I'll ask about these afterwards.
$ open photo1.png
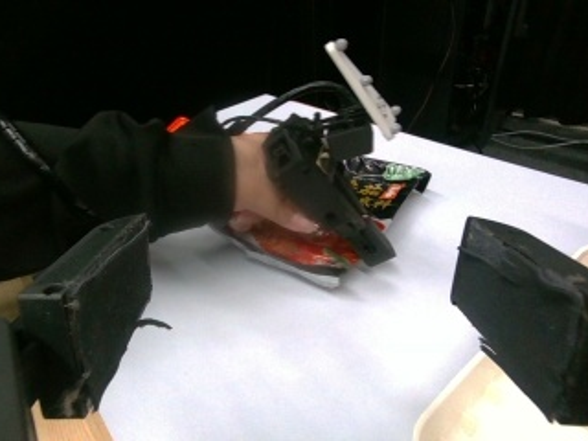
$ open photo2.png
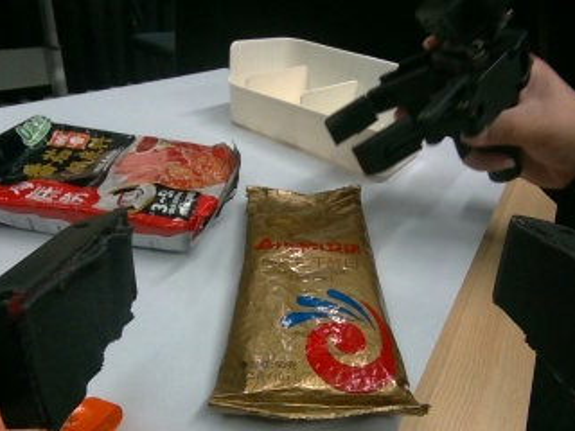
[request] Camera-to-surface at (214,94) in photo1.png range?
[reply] 144 cm
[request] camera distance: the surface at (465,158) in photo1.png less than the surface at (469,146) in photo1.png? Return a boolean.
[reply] true
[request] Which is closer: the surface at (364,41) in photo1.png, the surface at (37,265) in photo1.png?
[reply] the surface at (37,265) in photo1.png
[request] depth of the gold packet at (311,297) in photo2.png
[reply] 21 cm
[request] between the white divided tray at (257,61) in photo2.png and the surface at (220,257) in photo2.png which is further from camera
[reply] the white divided tray at (257,61) in photo2.png
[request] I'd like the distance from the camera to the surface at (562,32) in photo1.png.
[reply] 184 cm
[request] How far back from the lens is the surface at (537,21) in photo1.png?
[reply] 188 cm
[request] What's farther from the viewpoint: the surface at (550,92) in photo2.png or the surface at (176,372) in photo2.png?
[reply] the surface at (550,92) in photo2.png
